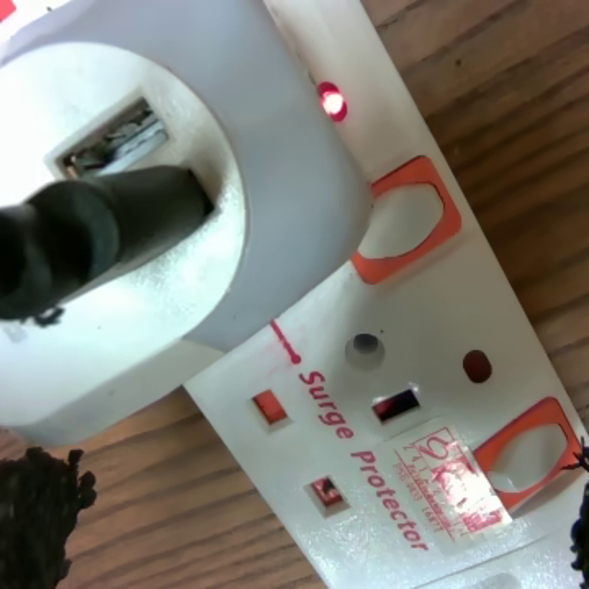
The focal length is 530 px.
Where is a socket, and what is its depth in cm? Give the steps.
Position in the image: (436, 377)
Edge pixels: (204, 406), (493, 255)
Span in pixels = sqrt((493 - 204)**2 + (406 - 255)**2) = 326 px
Physical span ~ 6.3 cm
Depth = focal length * physical span / span in pixels = 530 * 6.3 / 326 = 10.2 cm
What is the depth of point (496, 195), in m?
0.114
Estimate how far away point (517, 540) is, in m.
0.108
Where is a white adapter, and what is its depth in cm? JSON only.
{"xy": [177, 123], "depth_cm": 5.7}
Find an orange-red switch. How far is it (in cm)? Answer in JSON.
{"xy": [534, 454], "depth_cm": 10.5}
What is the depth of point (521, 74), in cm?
10.7
